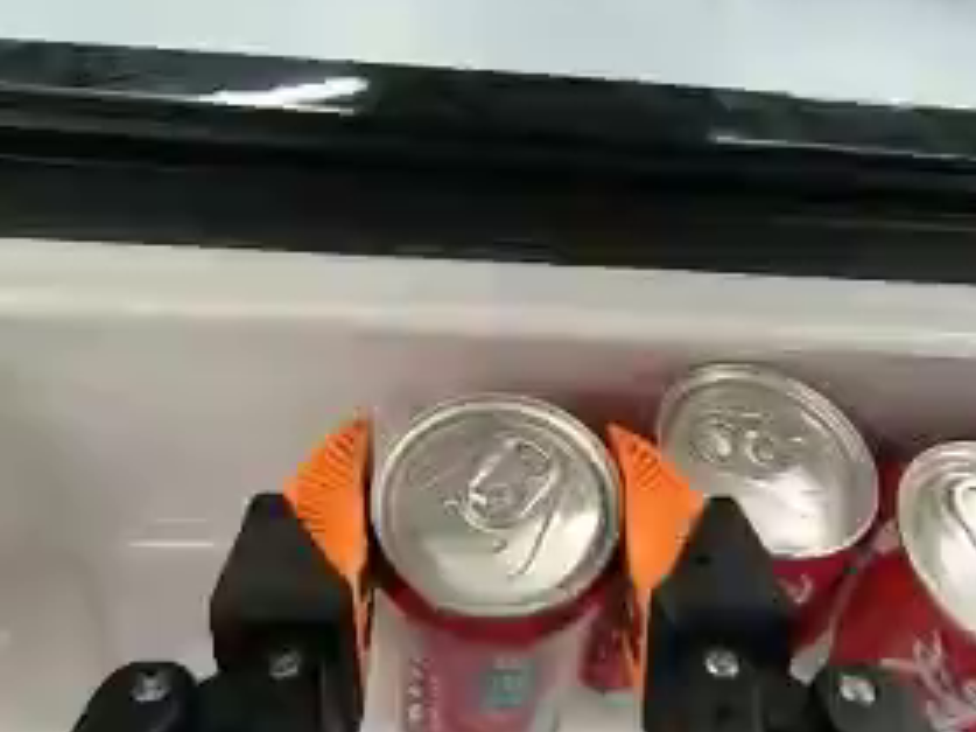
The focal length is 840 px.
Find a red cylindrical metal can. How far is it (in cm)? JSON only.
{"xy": [750, 432], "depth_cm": 19.4}
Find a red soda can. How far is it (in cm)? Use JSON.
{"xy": [491, 495], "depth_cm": 17.1}
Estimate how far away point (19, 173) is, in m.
0.147
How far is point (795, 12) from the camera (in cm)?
186.3
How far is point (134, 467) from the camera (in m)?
0.225
